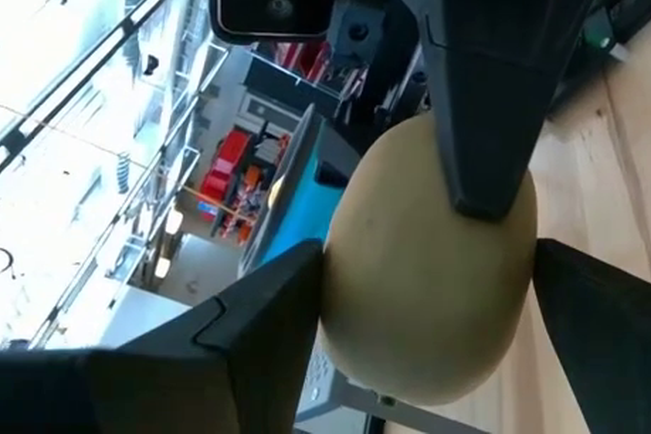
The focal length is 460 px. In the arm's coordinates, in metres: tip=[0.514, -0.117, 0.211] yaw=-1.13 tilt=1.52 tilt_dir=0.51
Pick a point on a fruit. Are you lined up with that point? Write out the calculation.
Fruit: at (420, 264)
Spot straight below the gripper: (432, 263)
Offset right in the image ≈ 0.006 m (as if seen from straight overhead; perspective puts the point's pixel left of the landing spot)
Offset up in the image ≈ -0.015 m
Image right, in the arm's axes = (cos(yaw), sin(yaw)) = (cos(-1.13), sin(-1.13)) = (0.427, -0.904)
Image up, in the arm's axes = (-sin(yaw), cos(yaw)) = (0.904, 0.427)
Move = offset right × image right + offset up × image up = 0.006 × (0.427, -0.904) + (-0.015) × (0.904, 0.427) = (-0.011, -0.012) m
New position = tip + move = (0.514, -0.117) + (-0.011, -0.012) = (0.503, -0.129) m
Length of the move = √((-0.011)² + (-0.012)²) = 0.016 m
Lined up (within 0.02 m)? 0.016 < 0.02, so yes
